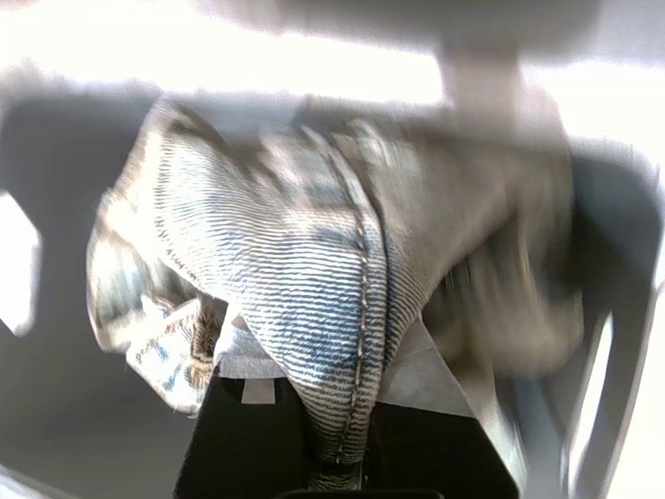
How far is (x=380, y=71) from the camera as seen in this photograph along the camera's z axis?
0.527m

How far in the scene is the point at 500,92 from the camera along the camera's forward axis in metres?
0.508

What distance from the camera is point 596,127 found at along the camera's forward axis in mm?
490

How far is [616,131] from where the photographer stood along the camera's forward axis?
48.6 centimetres

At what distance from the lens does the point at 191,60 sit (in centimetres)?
56.5

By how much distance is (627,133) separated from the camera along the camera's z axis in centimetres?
48.3
